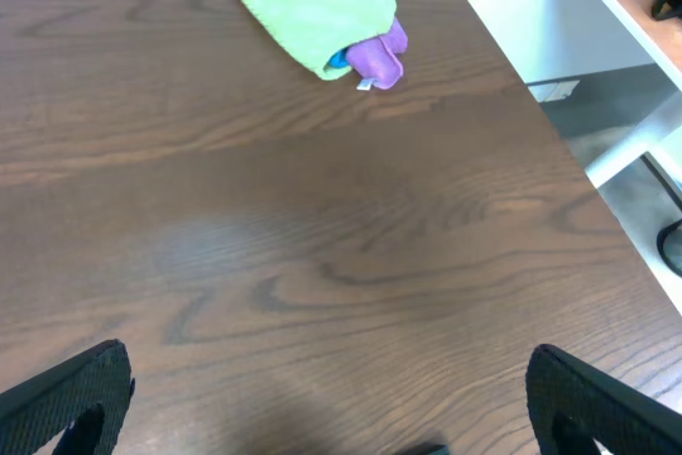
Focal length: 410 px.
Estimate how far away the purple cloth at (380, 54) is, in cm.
59.3
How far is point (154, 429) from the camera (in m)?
0.37
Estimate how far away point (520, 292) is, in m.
0.48
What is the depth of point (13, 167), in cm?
46.2
